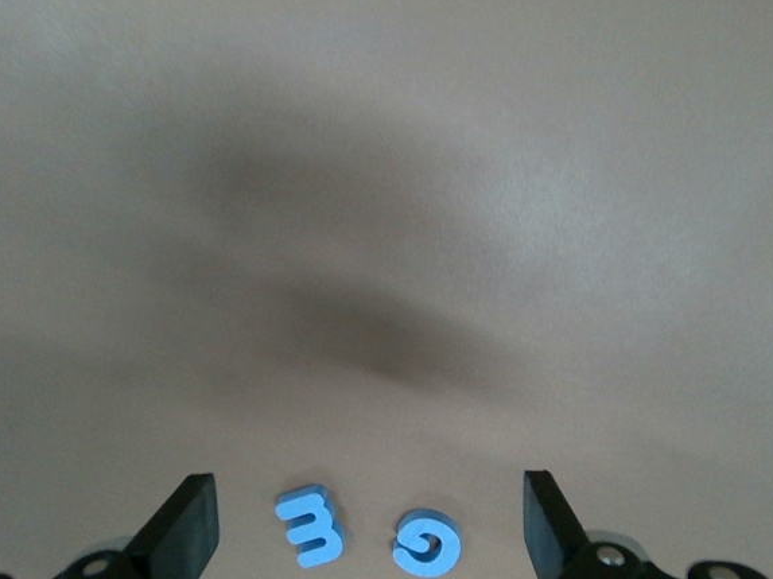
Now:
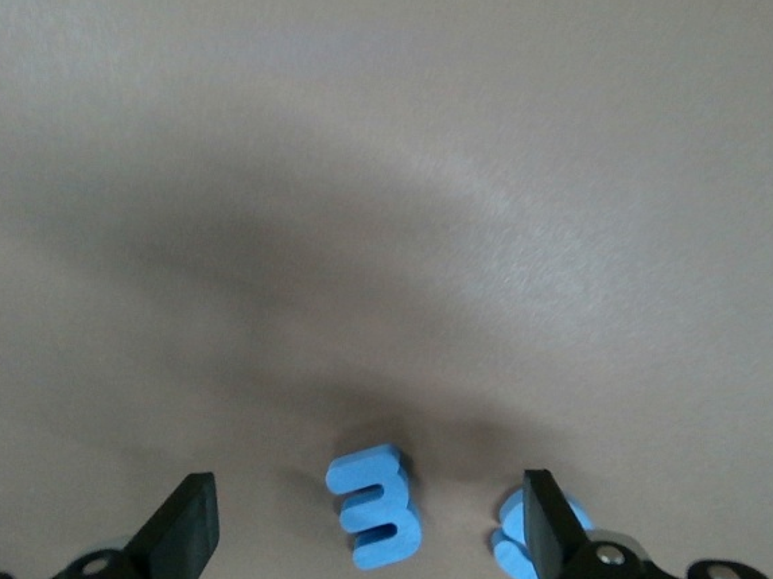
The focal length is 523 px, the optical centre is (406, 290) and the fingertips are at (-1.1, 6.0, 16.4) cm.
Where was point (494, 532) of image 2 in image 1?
[394, 541]
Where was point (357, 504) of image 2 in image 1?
[298, 526]
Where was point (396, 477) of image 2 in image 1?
[323, 508]
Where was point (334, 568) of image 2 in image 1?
[284, 568]
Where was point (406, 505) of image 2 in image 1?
[330, 526]
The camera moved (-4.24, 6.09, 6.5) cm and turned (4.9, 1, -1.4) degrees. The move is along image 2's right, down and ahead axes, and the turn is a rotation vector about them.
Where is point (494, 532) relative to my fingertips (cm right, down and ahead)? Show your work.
In image 1: (394, 541)
Lens distortion: small
With the camera's turn undone = (394, 541) rotated by (-4.9, -1, 1.4) degrees = (377, 598)
Parallax in x = 377 − 494 = -117 px
Pixels from centre = 377 − 406 = -29 px
Depth = (focal length × move right − pixels from centre × move ahead) / parallax = (523 × (-4.24) − (-29) × 6.5) / (-117) = (-2217.52 − (-188.5)) / (-117) = -2029.02 / (-117) = 17.3 cm
Right of the camera = (x − centre x) × depth / focal length = (494 − 406) × 17.3 / 523 = 2.9 cm
Down from the camera = (y − centre y) × depth / focal length = (532 − 290) × 17.3 / 523 = 8.0 cm
Offset = (right, down, depth) − fingertips = (2.9, 8.0, 17.3) − (-1.1, 6.0, 16.4) = (4.0, 2.0, 0.9) cm
Would the fingertips close on that exact spot? no
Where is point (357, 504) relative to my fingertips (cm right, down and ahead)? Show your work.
In image 1: (298, 526)
Lens distortion: small
With the camera's turn undone = (298, 526) rotated by (-4.9, -1, 1.4) degrees = (277, 580)
Parallax in x = 277 − 357 = -80 px
Pixels from centre = 277 − 406 = -129 px
Depth = (focal length × move right − pixels from centre × move ahead) / parallax = (523 × (-4.24) − (-129) × 6.5) / (-80) = (-2217.52 − (-838.5)) / (-80) = -1379.02 / (-80) = 17.2 cm
Right of the camera = (x − centre x) × depth / focal length = (357 − 406) × 17.2 / 523 = -1.6 cm
Down from the camera = (y − centre y) × depth / focal length = (504 − 290) × 17.2 / 523 = 7.0 cm
Offset = (right, down, depth) − fingertips = (-1.6, 7.0, 17.2) − (-1.1, 6.0, 16.4) = (-0.5, 1.0, 0.8) cm
Would the fingertips close on that exact spot? maybe
